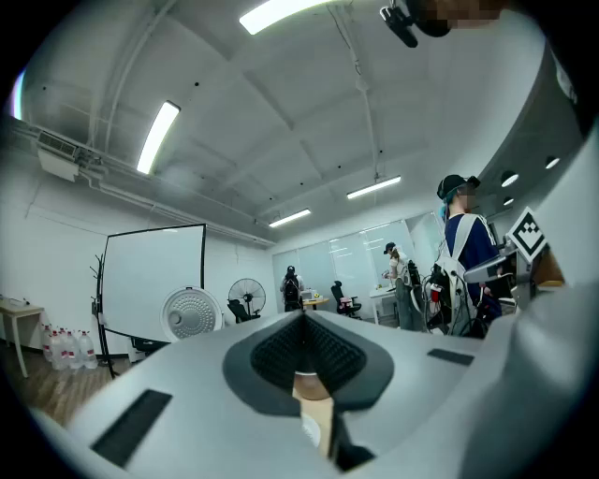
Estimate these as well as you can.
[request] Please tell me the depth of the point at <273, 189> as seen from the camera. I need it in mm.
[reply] 3756
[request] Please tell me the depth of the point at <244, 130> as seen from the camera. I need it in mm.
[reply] 2057
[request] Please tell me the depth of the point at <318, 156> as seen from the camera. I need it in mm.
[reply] 2903
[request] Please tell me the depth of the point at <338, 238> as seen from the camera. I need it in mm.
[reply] 4080
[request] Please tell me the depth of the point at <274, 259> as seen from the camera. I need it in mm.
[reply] 4967
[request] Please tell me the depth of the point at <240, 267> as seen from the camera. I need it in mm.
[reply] 3924
